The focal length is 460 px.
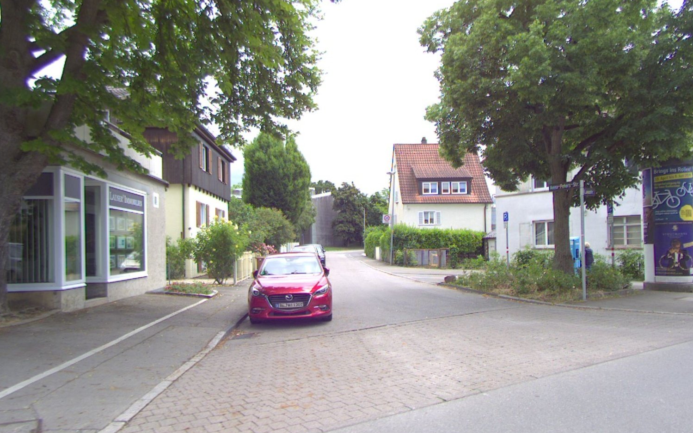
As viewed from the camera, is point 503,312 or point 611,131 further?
point 611,131

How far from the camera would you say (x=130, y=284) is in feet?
40.4

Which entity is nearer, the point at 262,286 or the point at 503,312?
the point at 262,286

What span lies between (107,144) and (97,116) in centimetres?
57

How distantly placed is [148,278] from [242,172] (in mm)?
28357

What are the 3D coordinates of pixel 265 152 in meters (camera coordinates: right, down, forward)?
(-7.16, -5.34, 39.78)

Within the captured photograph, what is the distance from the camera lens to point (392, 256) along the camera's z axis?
3122 centimetres

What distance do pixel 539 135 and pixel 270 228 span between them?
20283mm

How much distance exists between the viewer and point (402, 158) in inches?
1834

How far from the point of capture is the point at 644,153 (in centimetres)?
1261

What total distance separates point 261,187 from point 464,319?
32.1 metres

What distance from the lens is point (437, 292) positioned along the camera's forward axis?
1386 centimetres

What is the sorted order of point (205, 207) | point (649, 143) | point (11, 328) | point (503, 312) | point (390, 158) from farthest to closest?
1. point (390, 158)
2. point (205, 207)
3. point (649, 143)
4. point (503, 312)
5. point (11, 328)

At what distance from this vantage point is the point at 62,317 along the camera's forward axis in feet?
27.3

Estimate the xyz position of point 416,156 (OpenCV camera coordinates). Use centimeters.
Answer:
(703, -574, 4680)

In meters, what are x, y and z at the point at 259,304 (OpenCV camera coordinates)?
(-1.77, 1.71, 9.04)

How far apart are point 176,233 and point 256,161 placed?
62.7 ft

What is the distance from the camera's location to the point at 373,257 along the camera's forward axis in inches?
1478

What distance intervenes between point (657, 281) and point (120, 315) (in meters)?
15.8

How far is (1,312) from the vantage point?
7692 mm

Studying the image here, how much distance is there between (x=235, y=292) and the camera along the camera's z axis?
14.4m

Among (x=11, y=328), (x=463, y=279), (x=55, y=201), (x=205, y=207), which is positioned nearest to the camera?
(x=11, y=328)

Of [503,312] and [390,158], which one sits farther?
[390,158]
